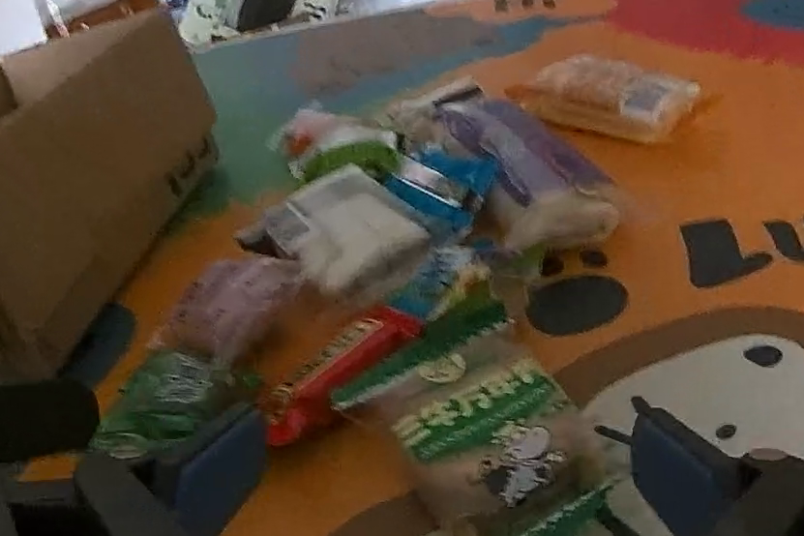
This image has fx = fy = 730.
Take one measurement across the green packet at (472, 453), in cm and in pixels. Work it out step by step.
True size ≈ 5.1 cm
Endpoints: (417, 493), (562, 389)
Apparent size = √((562 - 417)² + (493 - 389)²) = 178 px
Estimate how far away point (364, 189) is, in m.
0.302
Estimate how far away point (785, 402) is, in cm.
20.4
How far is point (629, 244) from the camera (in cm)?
28.5
